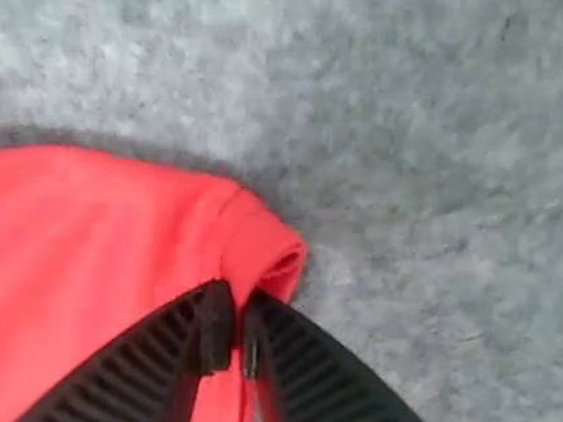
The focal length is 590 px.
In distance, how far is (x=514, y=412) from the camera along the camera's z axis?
0.159m

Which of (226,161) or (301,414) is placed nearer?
(301,414)

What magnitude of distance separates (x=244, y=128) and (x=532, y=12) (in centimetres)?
6.0

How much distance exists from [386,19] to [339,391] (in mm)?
70

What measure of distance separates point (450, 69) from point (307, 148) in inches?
1.29

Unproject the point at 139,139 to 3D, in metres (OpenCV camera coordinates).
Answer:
(-0.030, -0.015, 0.126)

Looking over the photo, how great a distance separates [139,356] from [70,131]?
5.2 centimetres

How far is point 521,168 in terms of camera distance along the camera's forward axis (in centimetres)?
12.8

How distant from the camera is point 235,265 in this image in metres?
0.129

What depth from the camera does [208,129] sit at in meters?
0.125

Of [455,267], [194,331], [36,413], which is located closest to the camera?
[36,413]

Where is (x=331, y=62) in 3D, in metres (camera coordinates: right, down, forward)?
(0.010, -0.030, 0.119)

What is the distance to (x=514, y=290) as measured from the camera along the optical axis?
14.2 centimetres

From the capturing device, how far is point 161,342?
4.33 inches

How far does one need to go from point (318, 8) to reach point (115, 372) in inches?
3.00

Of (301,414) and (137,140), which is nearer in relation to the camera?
(301,414)

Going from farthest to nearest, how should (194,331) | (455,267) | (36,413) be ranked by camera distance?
(455,267) > (194,331) > (36,413)

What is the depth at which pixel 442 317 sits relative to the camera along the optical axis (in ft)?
0.478

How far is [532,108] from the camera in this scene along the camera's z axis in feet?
0.402

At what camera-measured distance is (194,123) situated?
125 millimetres

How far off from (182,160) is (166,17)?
30 millimetres

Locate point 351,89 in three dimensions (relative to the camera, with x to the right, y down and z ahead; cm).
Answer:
(1.4, -2.5, 12.1)
